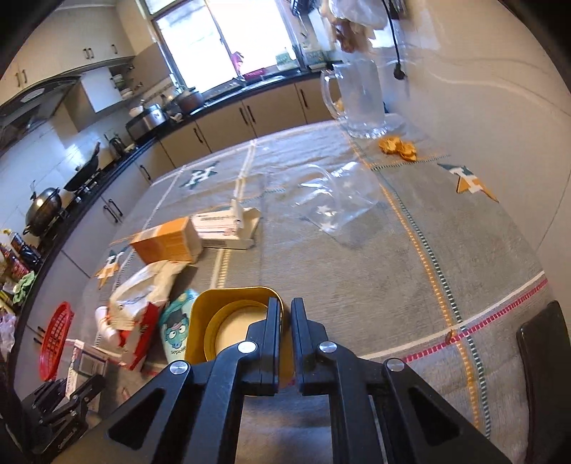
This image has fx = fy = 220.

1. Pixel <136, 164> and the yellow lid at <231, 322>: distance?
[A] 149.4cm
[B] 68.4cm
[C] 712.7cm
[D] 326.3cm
A
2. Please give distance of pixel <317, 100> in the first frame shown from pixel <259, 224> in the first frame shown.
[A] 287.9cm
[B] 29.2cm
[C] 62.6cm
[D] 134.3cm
D
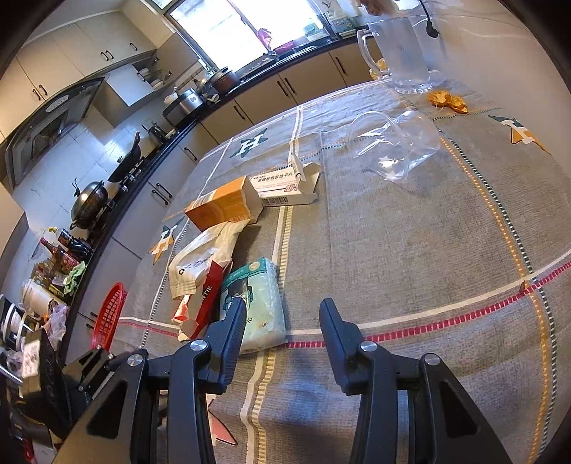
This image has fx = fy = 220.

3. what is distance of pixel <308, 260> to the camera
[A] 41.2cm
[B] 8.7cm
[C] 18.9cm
C
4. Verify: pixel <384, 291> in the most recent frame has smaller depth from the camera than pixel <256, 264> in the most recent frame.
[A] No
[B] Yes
B
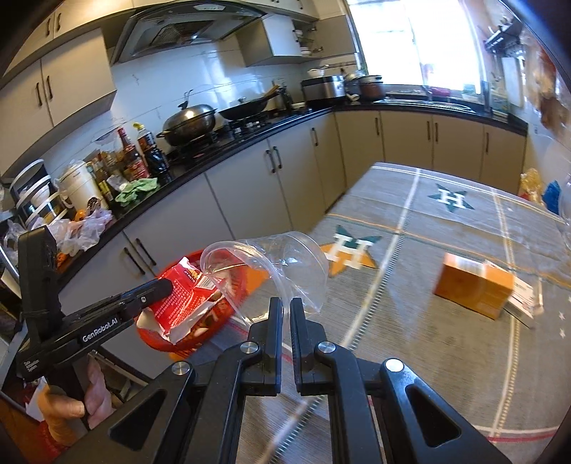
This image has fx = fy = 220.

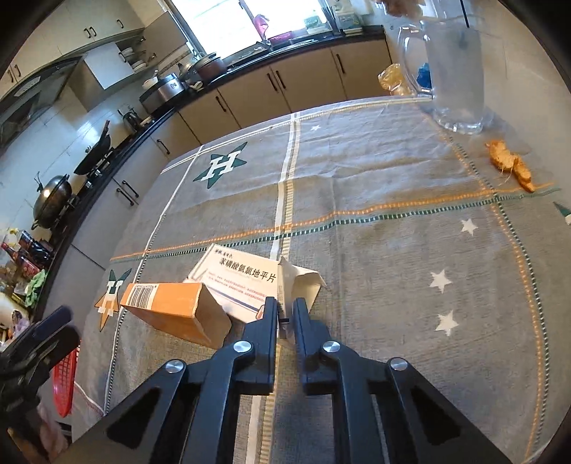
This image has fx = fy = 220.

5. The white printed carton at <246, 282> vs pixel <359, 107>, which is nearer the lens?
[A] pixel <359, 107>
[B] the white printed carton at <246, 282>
B
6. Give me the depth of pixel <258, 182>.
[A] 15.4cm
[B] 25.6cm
B
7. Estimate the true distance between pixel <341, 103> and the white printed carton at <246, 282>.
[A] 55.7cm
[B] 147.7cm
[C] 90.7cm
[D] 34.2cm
D
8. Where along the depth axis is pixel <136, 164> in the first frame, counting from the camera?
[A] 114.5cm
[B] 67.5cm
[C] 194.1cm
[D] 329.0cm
A
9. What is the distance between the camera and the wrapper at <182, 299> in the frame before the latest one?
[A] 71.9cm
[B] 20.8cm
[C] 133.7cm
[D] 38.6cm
B
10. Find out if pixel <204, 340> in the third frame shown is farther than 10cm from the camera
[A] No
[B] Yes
B
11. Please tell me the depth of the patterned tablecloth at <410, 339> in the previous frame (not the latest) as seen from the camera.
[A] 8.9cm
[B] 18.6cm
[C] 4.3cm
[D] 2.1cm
B
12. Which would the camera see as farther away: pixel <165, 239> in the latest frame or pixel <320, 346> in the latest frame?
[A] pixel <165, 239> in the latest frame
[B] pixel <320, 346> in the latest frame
A
